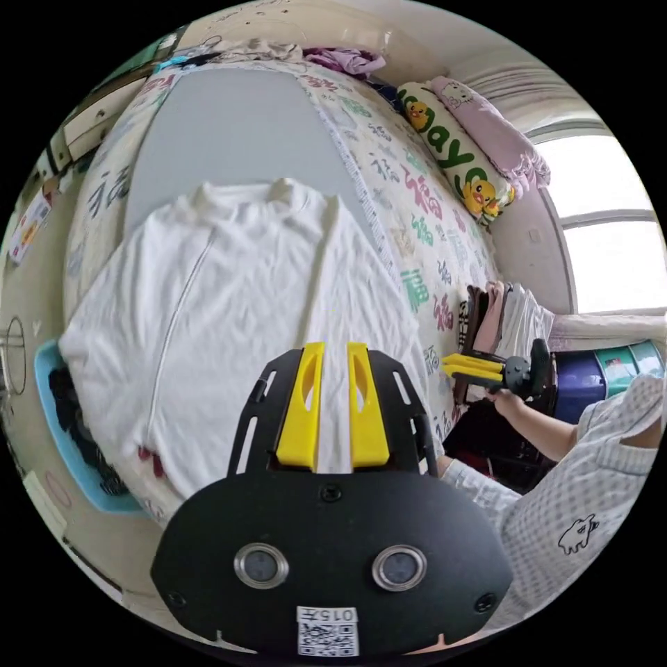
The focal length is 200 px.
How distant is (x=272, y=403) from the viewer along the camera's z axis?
0.262 feet

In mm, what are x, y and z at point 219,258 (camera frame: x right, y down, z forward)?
(-148, -105, 212)

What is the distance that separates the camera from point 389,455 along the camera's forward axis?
0.062 m

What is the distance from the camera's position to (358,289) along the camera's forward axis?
12.67 inches

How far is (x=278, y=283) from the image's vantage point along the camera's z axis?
0.256 meters

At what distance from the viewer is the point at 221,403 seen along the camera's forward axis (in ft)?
0.694

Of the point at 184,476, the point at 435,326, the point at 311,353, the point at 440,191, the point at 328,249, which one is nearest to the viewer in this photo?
the point at 311,353

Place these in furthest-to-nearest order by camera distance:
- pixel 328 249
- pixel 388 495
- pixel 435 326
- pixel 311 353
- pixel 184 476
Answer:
pixel 435 326 → pixel 328 249 → pixel 184 476 → pixel 311 353 → pixel 388 495

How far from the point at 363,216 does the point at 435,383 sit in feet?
1.424

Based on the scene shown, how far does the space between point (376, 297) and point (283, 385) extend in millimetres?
287

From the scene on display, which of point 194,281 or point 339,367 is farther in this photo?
point 339,367

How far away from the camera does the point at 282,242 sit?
258 mm

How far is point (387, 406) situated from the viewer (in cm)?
7.9

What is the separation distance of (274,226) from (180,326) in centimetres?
18.9

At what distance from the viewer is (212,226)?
0.201 m

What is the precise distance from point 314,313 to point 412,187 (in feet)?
1.863

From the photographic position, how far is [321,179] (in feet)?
0.998

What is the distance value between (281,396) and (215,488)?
4.7 centimetres

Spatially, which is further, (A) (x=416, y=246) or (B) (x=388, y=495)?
(A) (x=416, y=246)

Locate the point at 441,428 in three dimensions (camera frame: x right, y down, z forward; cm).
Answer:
(30.8, 25.5, 48.6)

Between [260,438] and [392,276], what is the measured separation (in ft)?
1.287

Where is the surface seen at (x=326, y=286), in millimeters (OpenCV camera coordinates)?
(-13, -82, 292)

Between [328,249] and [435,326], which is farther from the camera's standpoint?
[435,326]
